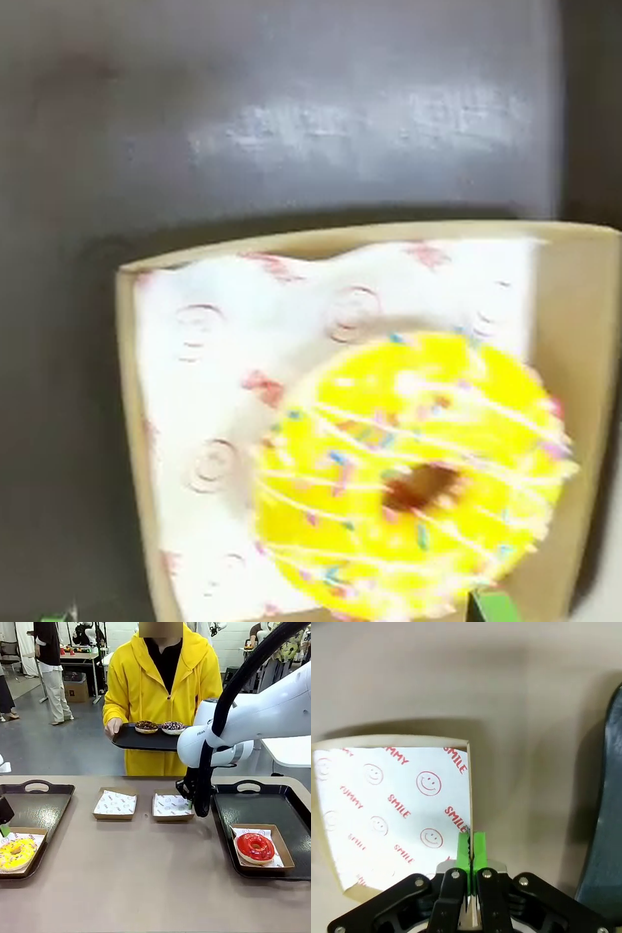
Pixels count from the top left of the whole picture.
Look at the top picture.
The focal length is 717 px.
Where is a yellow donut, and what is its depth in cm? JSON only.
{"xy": [413, 480], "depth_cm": 19.7}
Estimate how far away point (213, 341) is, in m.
0.181
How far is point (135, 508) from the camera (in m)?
0.226
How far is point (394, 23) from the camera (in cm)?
17.7
